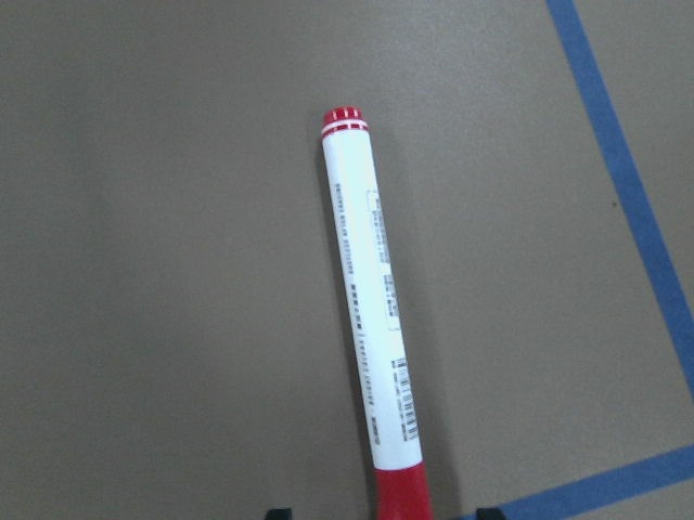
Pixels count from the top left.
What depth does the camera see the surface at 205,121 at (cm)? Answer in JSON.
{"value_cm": 17}
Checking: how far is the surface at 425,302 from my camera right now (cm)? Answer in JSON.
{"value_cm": 17}
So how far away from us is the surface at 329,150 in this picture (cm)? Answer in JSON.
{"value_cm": 17}
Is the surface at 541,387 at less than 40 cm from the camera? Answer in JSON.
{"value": true}
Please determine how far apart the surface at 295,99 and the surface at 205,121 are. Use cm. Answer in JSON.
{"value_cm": 3}
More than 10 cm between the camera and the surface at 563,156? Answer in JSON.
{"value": true}
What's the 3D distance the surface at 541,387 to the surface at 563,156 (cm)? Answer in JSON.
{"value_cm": 8}
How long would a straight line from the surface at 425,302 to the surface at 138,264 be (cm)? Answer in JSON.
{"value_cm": 10}
